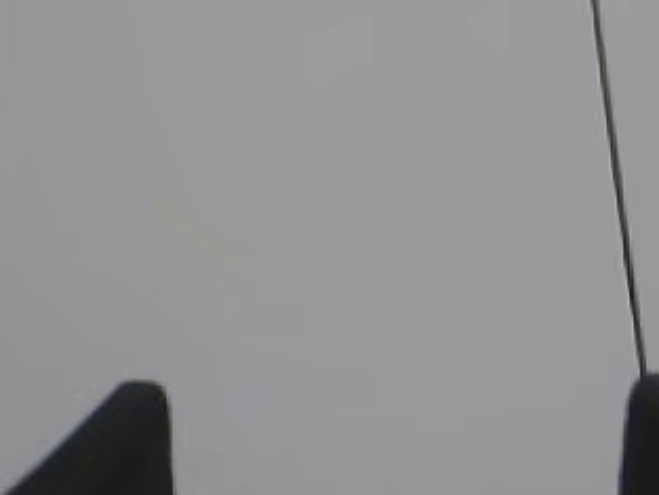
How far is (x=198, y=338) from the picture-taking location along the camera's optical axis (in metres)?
0.510

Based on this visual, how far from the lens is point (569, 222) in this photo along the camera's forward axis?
0.485 metres

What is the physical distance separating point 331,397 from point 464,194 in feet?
0.398

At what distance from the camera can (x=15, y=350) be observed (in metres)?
0.515

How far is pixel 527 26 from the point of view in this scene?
453mm

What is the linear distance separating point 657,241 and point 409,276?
119mm

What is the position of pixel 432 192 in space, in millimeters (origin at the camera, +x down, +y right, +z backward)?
(-25, 48, -481)

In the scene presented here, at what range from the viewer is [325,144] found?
0.475 metres

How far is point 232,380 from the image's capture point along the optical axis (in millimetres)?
517

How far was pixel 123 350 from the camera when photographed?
20.20 inches

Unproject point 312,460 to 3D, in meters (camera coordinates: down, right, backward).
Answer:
(0.105, -0.008, -0.531)

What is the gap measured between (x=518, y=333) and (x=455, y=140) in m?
0.102

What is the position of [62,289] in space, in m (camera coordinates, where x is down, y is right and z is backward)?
(0.019, -0.127, -0.503)

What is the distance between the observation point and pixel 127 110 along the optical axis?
472 mm

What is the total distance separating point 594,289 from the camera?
1.628 feet

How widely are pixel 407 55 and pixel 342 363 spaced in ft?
0.507

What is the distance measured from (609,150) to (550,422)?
141mm

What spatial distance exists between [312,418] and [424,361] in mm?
63
